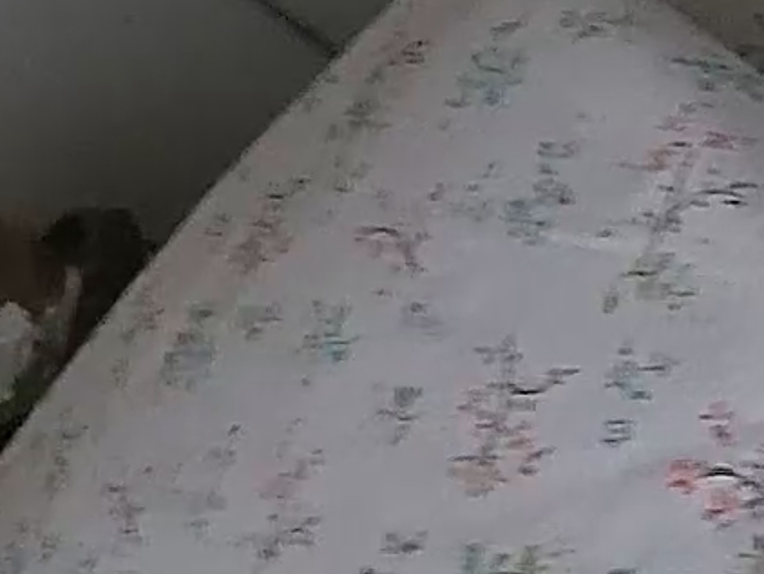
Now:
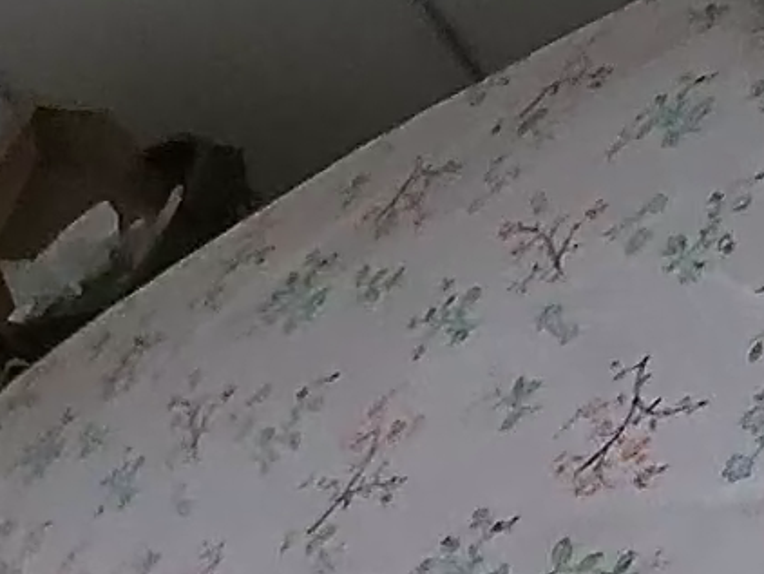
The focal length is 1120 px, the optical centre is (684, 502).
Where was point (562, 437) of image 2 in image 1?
[449, 439]
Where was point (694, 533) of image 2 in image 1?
[588, 512]
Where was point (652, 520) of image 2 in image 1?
[547, 507]
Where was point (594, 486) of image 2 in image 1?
[488, 483]
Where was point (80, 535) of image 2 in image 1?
out of view
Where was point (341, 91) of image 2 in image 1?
[217, 116]
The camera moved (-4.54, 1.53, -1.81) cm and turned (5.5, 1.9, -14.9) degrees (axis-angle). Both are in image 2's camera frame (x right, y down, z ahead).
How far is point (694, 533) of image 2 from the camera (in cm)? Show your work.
In image 1: (588, 512)
Lens distortion: small
Without the rotation = (588, 512) rotated by (-5.5, -1.9, 14.9) degrees = (537, 589)
Disparity in x = 537 − 694 = -157 px
Pixels from centre = 537 − 684 = -147 px
Depth = (focal length × move right − pixels from centre × move ahead) ÷ disparity = (1120 × (-4.54) − (-147) × (-1.81)) ÷ (-157) = (-5084.8 − 266.07) ÷ (-157) = -5350.87 ÷ (-157) = 34.1 cm
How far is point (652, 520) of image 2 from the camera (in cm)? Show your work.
In image 1: (547, 507)
Lens distortion: small
Without the rotation = (547, 507) rotated by (-5.5, -1.9, 14.9) degrees = (498, 573)
Disparity in x = 498 − 652 = -154 px
Pixels from centre = 498 − 684 = -186 px
Depth = (focal length × move right − pixels from centre × move ahead) ÷ disparity = (1120 × (-4.54) − (-186) × (-1.81)) ÷ (-154) = (-5084.8 − 336.66) ÷ (-154) = -5421.46 ÷ (-154) = 35.2 cm
